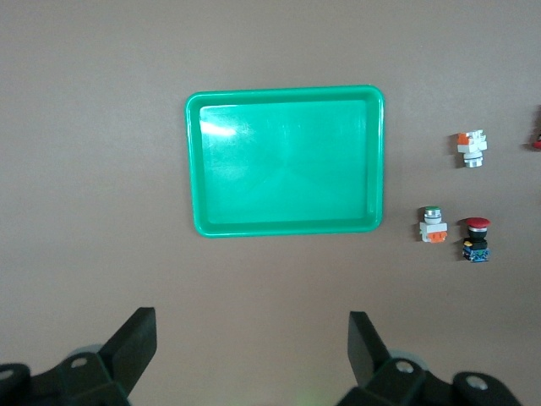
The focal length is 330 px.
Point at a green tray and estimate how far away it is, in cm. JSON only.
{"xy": [283, 92], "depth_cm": 54.4}
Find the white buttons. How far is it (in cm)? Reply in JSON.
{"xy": [433, 225], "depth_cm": 58.7}
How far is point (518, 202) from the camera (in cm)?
60.8
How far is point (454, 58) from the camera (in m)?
0.559
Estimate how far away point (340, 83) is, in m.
0.566
